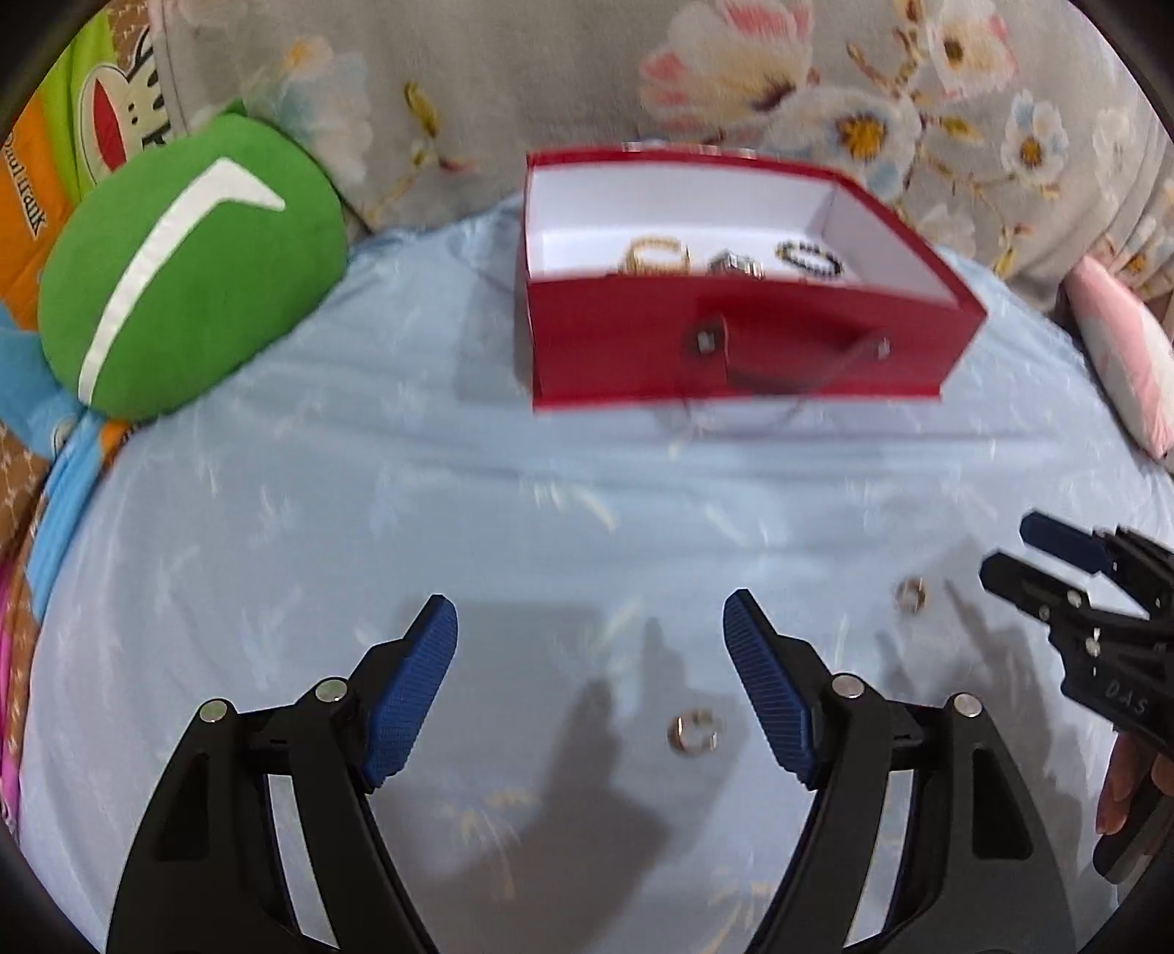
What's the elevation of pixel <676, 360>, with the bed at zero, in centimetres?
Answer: 3.1 centimetres.
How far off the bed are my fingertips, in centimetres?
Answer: 5.9 centimetres.
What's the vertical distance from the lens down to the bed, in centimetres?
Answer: 18.2 centimetres.
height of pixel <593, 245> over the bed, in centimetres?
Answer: 2.2 centimetres.
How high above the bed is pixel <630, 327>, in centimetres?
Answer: 5.5 centimetres.
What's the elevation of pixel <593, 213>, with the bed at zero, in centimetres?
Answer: 4.5 centimetres.
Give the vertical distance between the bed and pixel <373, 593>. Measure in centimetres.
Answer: 0.0 centimetres.
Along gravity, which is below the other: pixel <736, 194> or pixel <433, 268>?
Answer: Pixel <433, 268>.
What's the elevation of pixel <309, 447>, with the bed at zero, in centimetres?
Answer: 0.0 centimetres.
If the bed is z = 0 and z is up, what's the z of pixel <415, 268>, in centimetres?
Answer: 2.9 centimetres.
